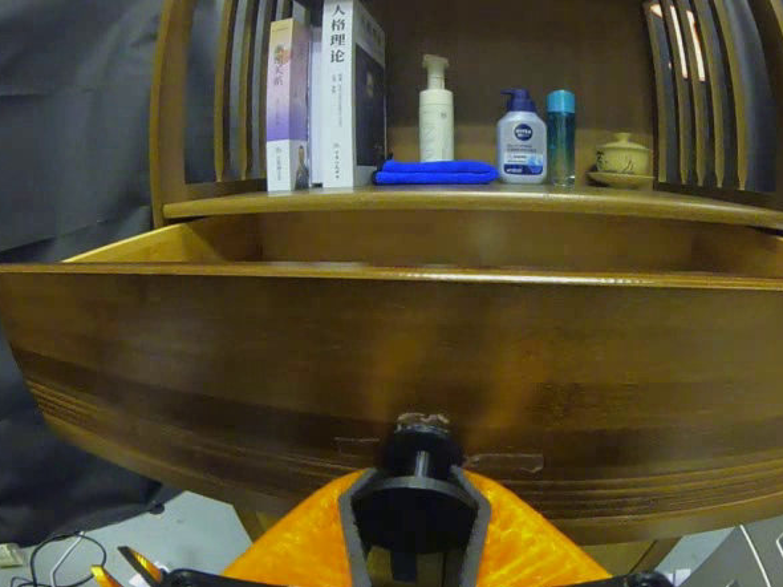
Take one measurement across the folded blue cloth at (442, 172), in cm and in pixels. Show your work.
Physical size ≈ 13.8 cm
Edges: (374, 172), (498, 172)
Size in pixels = 498 − 374 = 124 px
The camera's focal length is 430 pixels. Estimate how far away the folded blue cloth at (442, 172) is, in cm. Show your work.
Distance from the camera = focal length × physical size ÷ size in pixels = 430 × 13.8 ÷ 124 = 47.9 cm
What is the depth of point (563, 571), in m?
0.080
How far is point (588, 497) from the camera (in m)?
0.159
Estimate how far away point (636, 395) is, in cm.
14.3
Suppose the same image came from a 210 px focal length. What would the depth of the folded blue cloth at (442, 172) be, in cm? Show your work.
Distance from the camera = focal length × physical size ÷ size in pixels = 210 × 13.8 ÷ 124 = 23.4 cm
